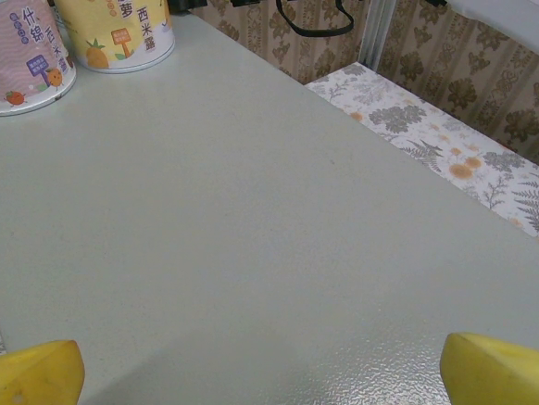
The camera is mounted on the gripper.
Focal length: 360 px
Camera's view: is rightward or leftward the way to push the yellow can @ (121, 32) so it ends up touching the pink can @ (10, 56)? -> Leftward.
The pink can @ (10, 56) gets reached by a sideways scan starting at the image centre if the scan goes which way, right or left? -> Left.
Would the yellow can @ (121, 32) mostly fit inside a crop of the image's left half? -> Yes.
